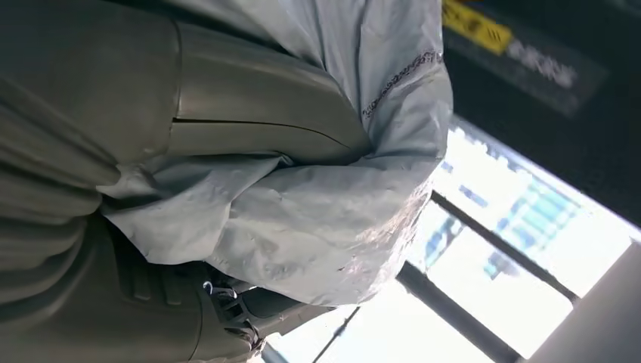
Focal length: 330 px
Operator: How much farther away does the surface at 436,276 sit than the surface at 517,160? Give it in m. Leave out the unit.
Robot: 1.96
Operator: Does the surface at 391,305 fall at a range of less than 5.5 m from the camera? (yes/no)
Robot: Yes
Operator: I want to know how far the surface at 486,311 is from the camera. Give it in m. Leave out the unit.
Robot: 2.08
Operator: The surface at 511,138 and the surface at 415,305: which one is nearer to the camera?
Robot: surface at 511,138
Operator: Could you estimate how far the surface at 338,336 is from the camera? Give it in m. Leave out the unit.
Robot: 2.30
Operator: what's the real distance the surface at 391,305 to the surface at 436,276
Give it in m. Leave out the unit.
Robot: 0.37
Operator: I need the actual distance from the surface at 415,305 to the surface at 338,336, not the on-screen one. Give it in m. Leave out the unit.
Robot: 0.58
